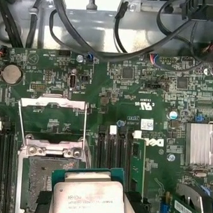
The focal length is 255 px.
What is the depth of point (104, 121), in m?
0.267
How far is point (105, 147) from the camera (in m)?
0.261
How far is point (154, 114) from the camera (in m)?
0.266
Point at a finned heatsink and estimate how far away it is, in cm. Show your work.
Position in the image: (210, 143)
Endpoints: (209, 166), (210, 123)
Span in pixels = √((210 − 209)² + (166 − 123)²) = 43 px
Real span ≈ 4.2 cm
Depth = focal length × real span / span in pixels = 255 × 4.2 / 43 = 24.9 cm
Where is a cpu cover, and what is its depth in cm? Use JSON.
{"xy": [55, 148], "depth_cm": 25.8}
